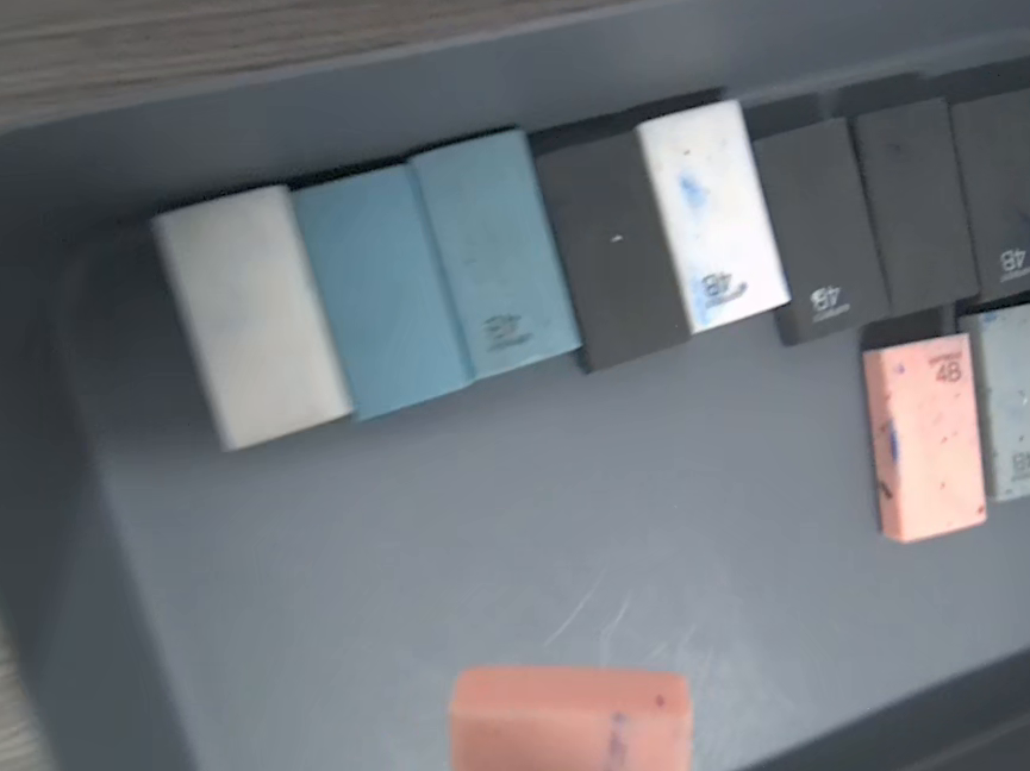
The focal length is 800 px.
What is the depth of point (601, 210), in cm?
16.9
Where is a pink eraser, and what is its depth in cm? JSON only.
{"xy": [918, 377], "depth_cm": 19.1}
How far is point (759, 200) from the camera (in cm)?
17.7
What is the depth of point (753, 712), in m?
0.199
